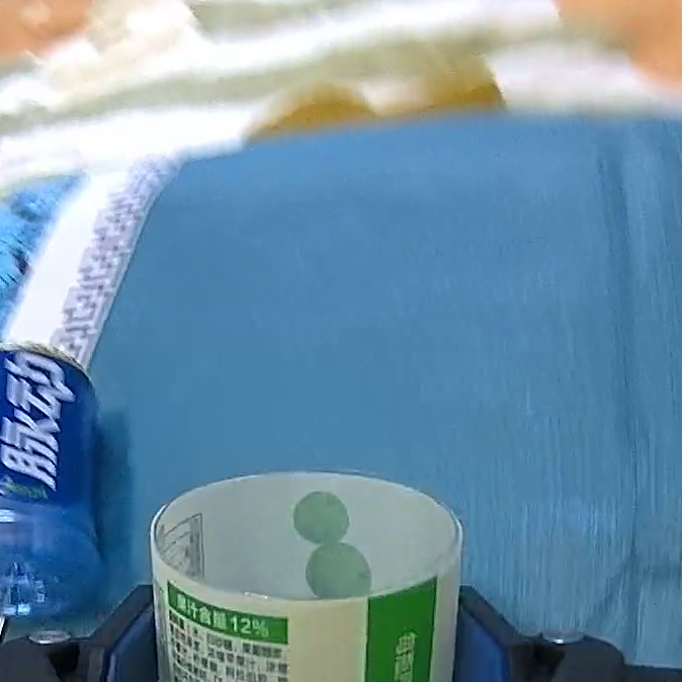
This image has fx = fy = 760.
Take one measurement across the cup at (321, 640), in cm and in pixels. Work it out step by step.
True size ≈ 4.7 cm
Edge pixels: (158, 642), (454, 639)
Size in the image = sqrt((454 - 158)^2 + (642 - 639)^2) = 296 px
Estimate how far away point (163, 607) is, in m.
0.117
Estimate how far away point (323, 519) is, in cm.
14.4
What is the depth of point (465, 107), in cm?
59.0
